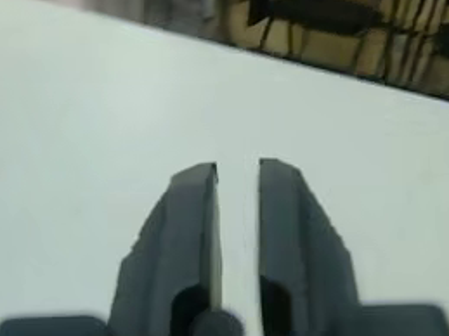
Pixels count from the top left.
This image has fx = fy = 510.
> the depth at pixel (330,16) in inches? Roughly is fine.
98 in
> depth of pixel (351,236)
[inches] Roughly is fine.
14 in
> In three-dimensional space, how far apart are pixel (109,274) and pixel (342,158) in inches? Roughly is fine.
10 in
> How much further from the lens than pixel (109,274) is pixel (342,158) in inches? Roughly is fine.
7 in
